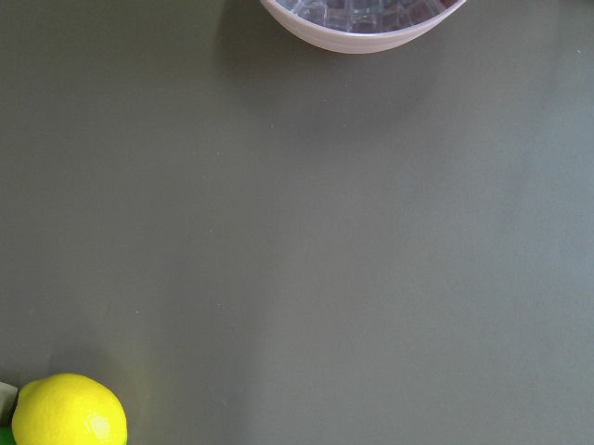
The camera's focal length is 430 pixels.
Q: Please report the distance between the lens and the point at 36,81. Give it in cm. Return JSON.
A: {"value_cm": 38}
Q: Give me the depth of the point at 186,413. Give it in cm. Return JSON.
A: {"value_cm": 37}
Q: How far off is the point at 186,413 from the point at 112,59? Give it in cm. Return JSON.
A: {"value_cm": 32}
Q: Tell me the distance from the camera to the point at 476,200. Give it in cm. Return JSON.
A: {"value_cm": 38}
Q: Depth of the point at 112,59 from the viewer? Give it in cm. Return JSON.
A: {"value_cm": 38}
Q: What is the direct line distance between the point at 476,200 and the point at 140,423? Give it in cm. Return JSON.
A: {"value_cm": 35}
